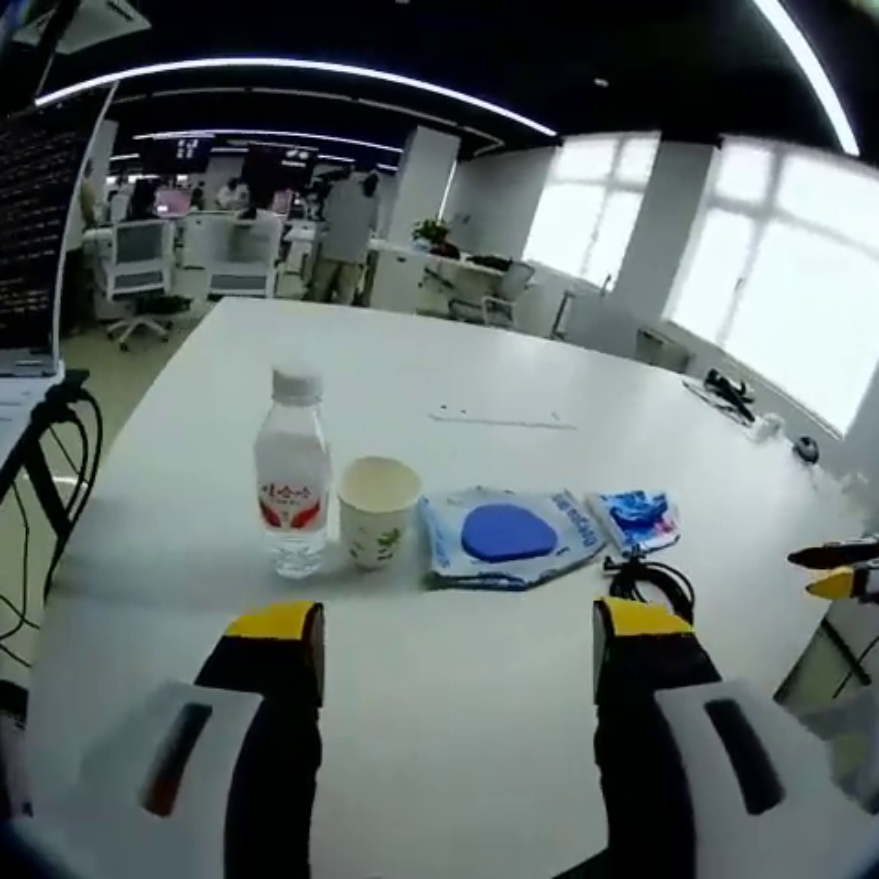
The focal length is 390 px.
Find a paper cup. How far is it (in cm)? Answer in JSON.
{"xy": [379, 510], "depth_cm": 28.6}
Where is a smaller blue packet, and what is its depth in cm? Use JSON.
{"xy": [636, 519], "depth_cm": 45.7}
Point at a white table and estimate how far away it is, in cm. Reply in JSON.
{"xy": [466, 392], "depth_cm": 70.2}
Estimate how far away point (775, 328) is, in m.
1.894
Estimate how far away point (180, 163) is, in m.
1.838
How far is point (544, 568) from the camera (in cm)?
36.7
